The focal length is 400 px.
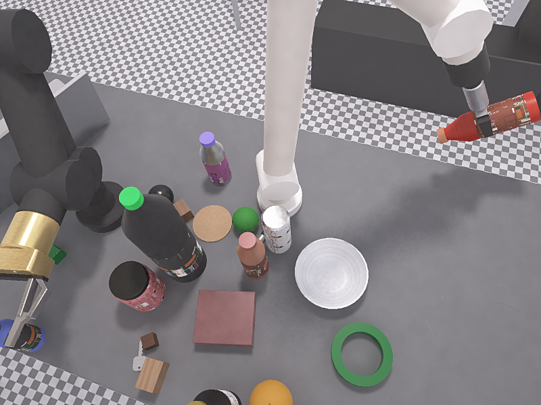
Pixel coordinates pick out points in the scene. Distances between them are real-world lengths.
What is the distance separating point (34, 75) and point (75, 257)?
0.411 m

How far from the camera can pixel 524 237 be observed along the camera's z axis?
0.812 m

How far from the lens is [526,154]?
1.640 meters

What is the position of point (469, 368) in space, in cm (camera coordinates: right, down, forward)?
(35.9, 30.1, 71.3)

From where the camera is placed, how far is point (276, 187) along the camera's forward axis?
749 millimetres

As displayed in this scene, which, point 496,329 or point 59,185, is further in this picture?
point 496,329

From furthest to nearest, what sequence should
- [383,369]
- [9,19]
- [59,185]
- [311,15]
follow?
[383,369], [59,185], [9,19], [311,15]

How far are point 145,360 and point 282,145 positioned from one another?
1.515ft

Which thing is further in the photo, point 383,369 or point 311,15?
point 383,369

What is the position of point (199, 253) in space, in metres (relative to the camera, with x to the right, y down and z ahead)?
(-0.140, 0.100, 0.774)

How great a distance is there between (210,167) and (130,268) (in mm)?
261

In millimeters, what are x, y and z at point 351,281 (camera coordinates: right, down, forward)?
(163, 159, 789)

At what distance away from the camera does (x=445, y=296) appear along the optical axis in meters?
0.771

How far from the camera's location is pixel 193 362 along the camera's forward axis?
29.56 inches

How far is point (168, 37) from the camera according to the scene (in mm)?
2101

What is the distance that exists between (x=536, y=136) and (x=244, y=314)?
1.578 m

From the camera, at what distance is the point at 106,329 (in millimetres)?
790

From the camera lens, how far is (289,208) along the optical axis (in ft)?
2.755

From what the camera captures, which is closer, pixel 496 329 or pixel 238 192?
pixel 496 329

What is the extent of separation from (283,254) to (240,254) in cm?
14.9

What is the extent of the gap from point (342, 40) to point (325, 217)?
99.8 centimetres

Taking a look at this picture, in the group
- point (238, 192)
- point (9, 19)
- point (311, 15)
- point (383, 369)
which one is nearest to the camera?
point (311, 15)

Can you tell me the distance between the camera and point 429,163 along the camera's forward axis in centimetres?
90.5
